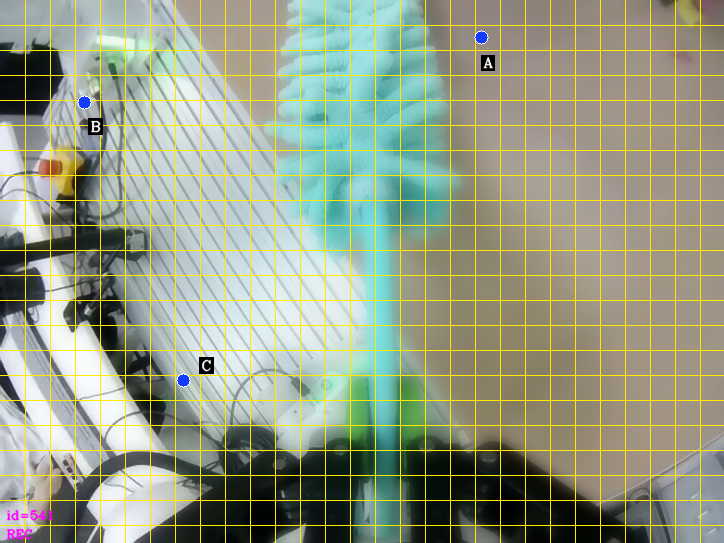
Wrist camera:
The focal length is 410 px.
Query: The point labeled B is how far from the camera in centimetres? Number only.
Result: 64.3
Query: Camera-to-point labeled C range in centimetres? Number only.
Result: 74.6
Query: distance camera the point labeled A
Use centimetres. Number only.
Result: 29.2
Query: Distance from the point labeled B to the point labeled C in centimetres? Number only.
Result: 59.3
